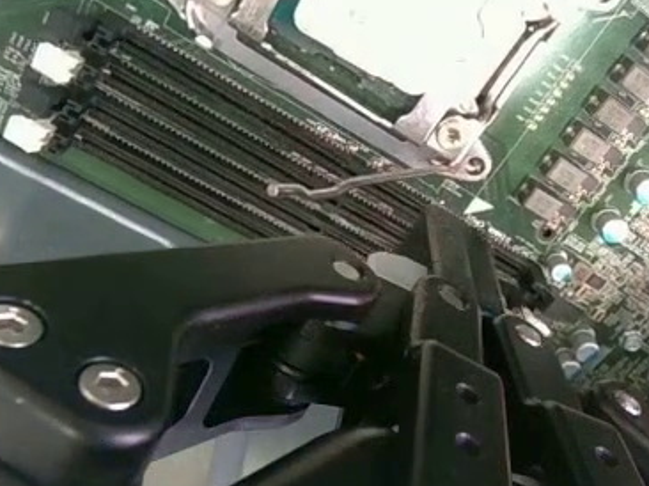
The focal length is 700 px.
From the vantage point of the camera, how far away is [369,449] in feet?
0.275

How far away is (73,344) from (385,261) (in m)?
0.071

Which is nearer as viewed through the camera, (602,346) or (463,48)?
(463,48)

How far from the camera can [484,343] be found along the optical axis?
0.397 ft

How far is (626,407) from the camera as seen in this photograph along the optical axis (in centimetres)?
11.2

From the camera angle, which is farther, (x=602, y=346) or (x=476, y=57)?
(x=602, y=346)

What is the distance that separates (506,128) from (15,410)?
16.1 centimetres

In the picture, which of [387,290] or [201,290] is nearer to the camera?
[201,290]

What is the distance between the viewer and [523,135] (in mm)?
199

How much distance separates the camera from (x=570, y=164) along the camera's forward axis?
19.5 cm

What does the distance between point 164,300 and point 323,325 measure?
2.7cm

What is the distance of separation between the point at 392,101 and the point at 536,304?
0.244ft

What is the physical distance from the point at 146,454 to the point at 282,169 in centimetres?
14.2

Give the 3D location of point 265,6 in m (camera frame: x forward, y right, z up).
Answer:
(0.181, -0.014, 0.059)

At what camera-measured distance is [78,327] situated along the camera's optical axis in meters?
0.078

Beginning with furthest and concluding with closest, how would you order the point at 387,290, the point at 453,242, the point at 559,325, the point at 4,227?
the point at 559,325, the point at 4,227, the point at 453,242, the point at 387,290

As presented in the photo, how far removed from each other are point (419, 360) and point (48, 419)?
48 millimetres

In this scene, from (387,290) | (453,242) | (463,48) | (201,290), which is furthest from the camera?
(463,48)

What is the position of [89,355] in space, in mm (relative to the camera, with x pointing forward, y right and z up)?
(75, -24, -12)

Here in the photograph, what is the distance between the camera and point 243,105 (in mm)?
198

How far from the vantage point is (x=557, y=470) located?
88mm

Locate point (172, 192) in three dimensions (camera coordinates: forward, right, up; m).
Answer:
(0.211, -0.044, 0.014)

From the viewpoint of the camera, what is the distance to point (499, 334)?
0.120 m
